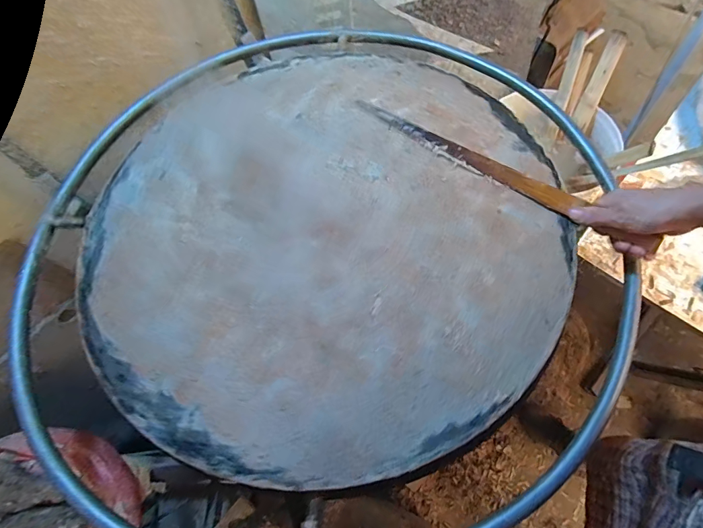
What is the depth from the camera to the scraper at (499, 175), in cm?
54.1
